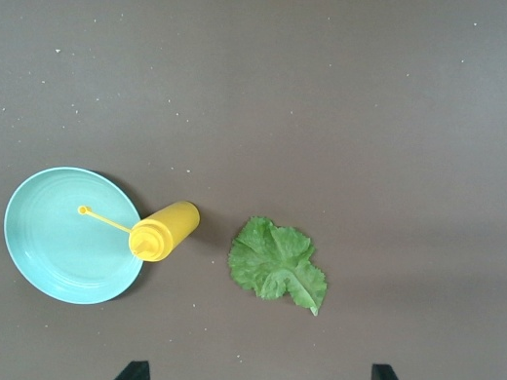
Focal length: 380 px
<question>If you want to line up with the yellow squeeze bottle seen at (x=155, y=236), is it a left or a right move?</question>
<answer>Left.</answer>
<question>fingertips to the green lettuce leaf seen at (x=270, y=263), forward component along the gripper's pointing direction only? (Unit: centimetres)</question>
<answer>Approximately 38.4 cm.</answer>
<question>how far do the fingers have to go forward to get to the yellow squeeze bottle seen at (x=155, y=236)
(Unit: centimetres)</question>
<answer>Approximately 23.8 cm.</answer>
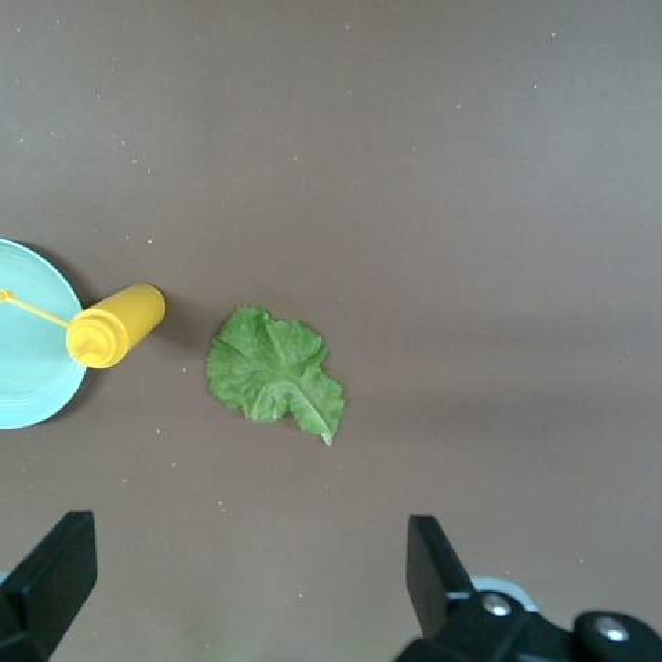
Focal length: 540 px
<question>If you want to line up with the yellow squeeze bottle seen at (x=102, y=334), is it a left or a right move?</question>
<answer>Left.</answer>
<question>fingertips to the green lettuce leaf seen at (x=265, y=373), forward component along the gripper's pointing direction only? (Unit: centimetres)</question>
<answer>Approximately 38.6 cm.</answer>
<question>how far do the fingers have to go forward to get to the yellow squeeze bottle seen at (x=102, y=334)
(Unit: centimetres)</question>
<answer>Approximately 24.0 cm.</answer>
